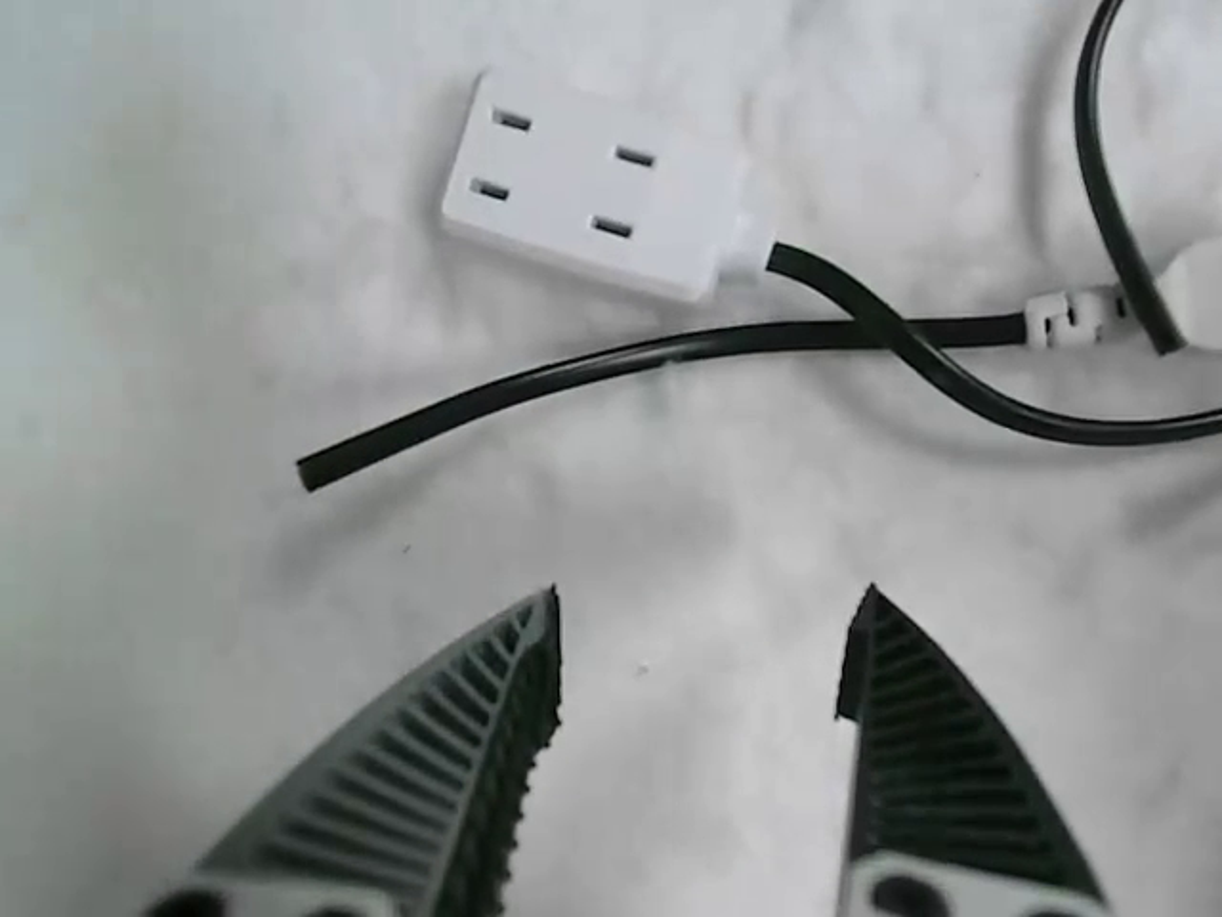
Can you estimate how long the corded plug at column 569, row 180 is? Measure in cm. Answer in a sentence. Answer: Lengthwise, the corded plug at column 569, row 180 comes in at around 5 cm.
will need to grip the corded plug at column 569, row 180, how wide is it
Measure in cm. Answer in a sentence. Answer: The span of the corded plug at column 569, row 180 from edge to edge is 3 cm.
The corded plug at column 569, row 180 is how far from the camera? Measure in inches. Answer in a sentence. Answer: From the viewpoint of this photo, the corded plug at column 569, row 180 is 5 in away.
